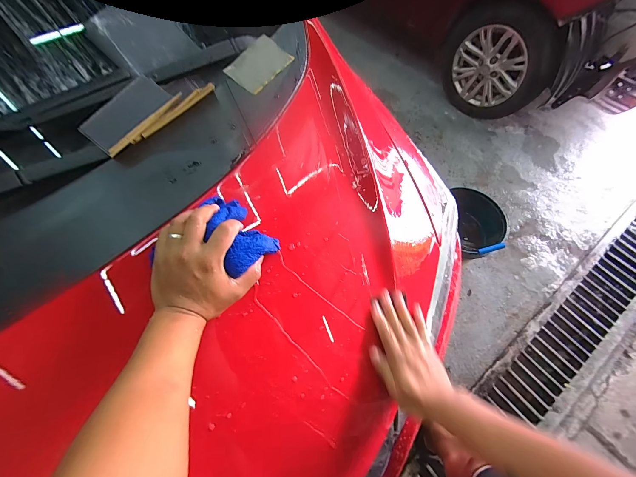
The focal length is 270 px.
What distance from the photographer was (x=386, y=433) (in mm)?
445

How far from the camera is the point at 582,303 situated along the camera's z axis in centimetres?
126.3

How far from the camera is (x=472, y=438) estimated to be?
1.101 ft

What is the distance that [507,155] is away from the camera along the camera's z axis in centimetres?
169.1

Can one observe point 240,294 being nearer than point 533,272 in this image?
Yes

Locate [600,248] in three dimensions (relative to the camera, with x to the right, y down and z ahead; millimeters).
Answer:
(1426, 48, 1362)

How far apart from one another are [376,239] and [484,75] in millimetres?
1799

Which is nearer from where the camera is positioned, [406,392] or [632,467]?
[406,392]

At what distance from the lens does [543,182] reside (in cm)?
159.7

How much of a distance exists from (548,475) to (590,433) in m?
1.197

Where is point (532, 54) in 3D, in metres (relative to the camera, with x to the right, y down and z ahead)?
(1.128, -0.967, 1.417)

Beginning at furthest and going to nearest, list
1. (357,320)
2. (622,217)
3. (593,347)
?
(622,217)
(593,347)
(357,320)

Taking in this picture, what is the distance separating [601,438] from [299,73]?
161.6 centimetres

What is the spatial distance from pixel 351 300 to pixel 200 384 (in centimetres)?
24.5

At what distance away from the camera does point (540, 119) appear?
70.15 inches

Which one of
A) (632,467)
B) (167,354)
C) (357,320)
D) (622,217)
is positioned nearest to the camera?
(167,354)

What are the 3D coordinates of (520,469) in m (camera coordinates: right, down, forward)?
(0.222, 0.254, 0.296)

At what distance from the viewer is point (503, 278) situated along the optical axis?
4.288ft

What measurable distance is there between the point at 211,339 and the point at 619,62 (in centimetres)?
230.1

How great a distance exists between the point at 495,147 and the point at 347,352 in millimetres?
1851

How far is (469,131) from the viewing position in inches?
70.28

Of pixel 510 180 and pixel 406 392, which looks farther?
pixel 510 180

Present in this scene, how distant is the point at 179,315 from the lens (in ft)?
1.043
